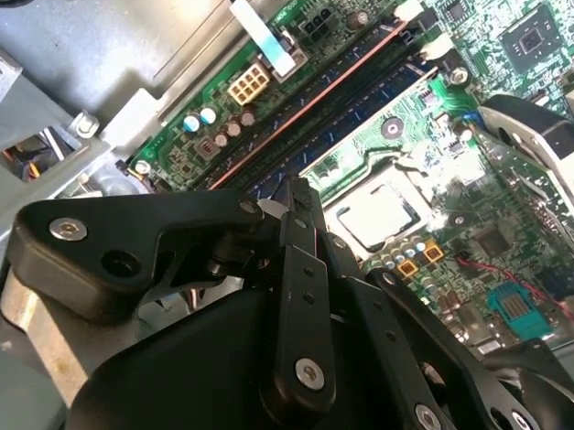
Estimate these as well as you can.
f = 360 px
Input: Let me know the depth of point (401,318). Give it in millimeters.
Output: 105 mm.
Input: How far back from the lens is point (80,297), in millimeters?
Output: 64 mm.
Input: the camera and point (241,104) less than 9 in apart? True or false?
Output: True.
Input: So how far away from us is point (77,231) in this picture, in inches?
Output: 2.7 in.
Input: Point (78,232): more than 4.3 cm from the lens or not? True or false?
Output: True.
